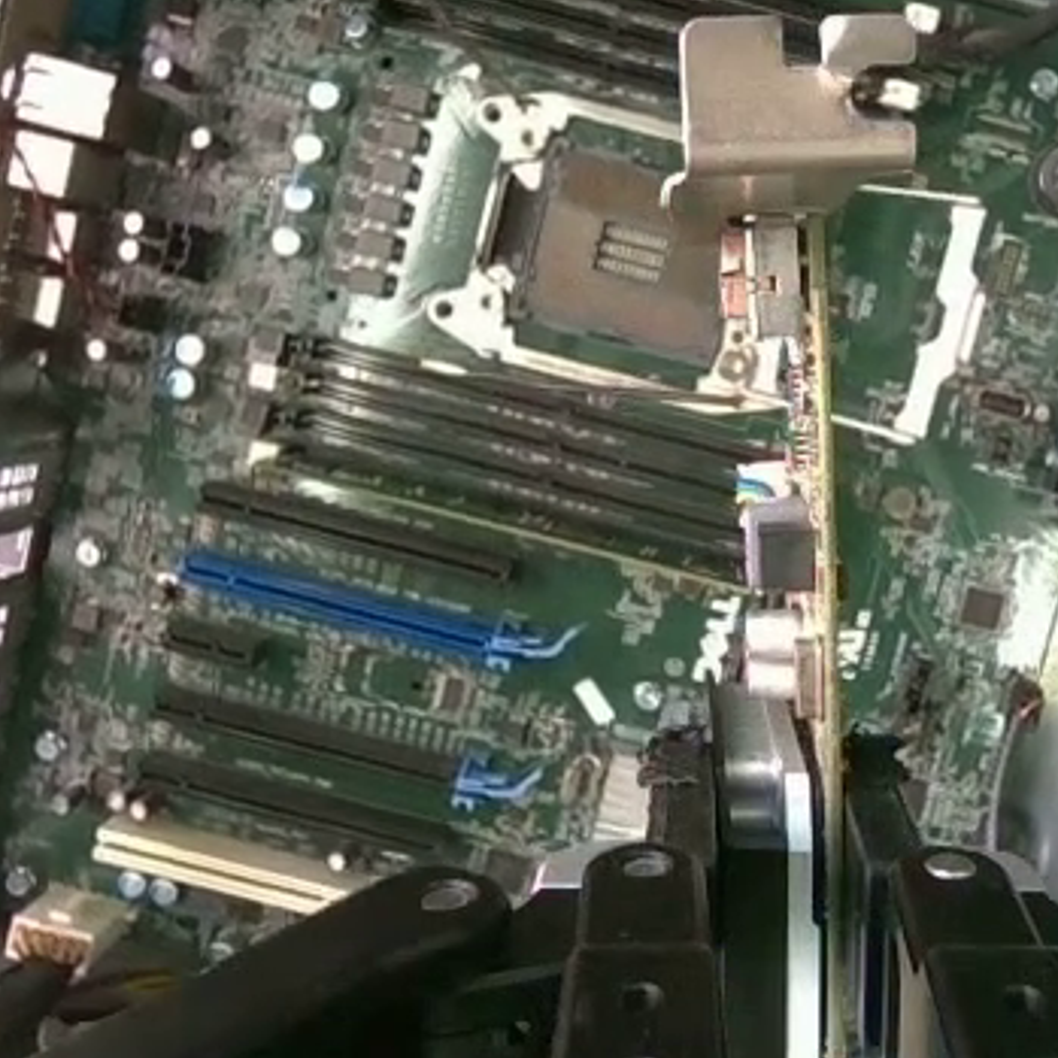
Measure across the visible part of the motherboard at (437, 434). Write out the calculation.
Physical span: about 29.0 cm
Endpoints: (58, 335), (1056, 596)
Span in the image = sqrt((1056 - 58)^2 + (596 - 335)^2) = 1032 px
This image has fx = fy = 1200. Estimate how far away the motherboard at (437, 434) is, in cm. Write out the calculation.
Distance from the camera = focal length * physical span / span in the image = 1200 * 29.0 / 1032 = 33.7 cm
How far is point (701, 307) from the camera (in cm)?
33.2
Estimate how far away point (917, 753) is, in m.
0.344
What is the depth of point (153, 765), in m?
0.339
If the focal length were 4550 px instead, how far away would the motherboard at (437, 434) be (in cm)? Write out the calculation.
Distance from the camera = focal length * physical span / span in the image = 4550 * 29.0 / 1032 = 127.9 cm
